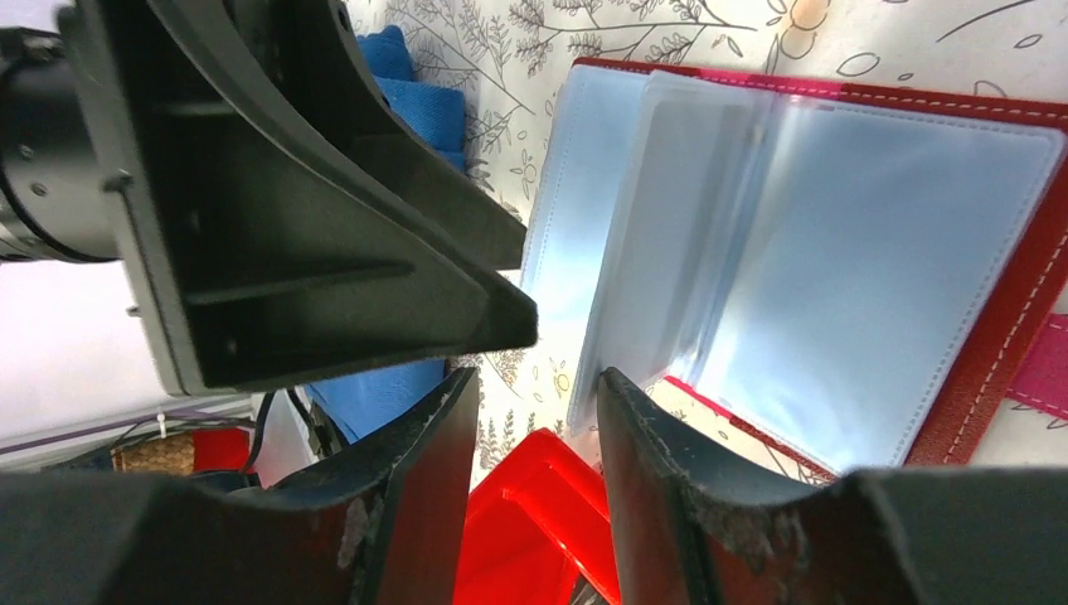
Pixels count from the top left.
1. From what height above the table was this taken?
6.2in
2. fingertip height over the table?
2.6in
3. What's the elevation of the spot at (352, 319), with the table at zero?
4.2in
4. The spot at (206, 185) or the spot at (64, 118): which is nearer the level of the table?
the spot at (206, 185)
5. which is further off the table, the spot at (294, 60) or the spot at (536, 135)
the spot at (294, 60)
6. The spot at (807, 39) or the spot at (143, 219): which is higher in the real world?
the spot at (143, 219)
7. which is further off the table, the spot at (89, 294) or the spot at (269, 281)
the spot at (89, 294)
